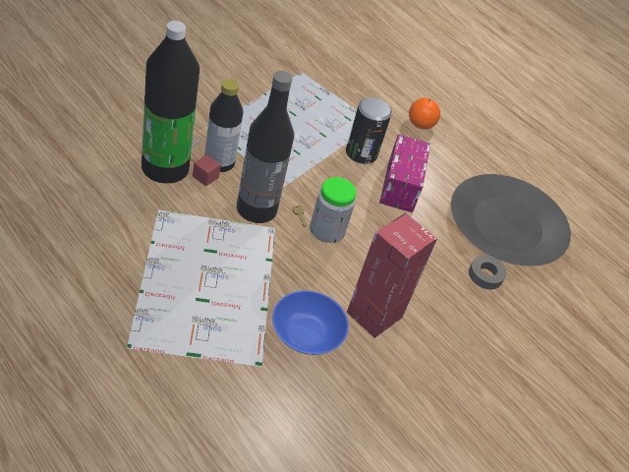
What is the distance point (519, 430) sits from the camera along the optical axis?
1323mm

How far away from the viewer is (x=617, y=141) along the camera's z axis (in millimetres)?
1884

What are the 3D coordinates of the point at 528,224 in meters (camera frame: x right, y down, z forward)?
(0.417, -0.022, 1.639)

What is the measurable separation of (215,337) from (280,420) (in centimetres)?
17.3

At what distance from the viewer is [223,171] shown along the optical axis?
5.191ft

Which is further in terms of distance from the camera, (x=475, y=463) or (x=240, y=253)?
(x=240, y=253)

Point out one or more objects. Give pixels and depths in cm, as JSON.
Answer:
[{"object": "block", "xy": [206, 170], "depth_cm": 152.8}, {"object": "bowl", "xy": [310, 323], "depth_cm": 138.1}]

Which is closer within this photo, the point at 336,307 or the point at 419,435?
the point at 419,435

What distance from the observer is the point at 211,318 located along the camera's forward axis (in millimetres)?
1356

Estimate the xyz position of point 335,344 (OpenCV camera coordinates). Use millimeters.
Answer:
(34, 173, 1340)

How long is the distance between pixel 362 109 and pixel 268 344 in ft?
1.670

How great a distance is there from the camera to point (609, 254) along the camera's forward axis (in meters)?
1.632

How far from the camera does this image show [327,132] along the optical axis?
171.7 centimetres

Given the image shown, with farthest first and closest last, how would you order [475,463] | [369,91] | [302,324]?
[369,91] → [302,324] → [475,463]

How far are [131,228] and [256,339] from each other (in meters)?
0.304

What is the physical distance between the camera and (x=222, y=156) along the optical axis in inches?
61.12

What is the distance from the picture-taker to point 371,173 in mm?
1658

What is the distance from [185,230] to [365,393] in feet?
1.403
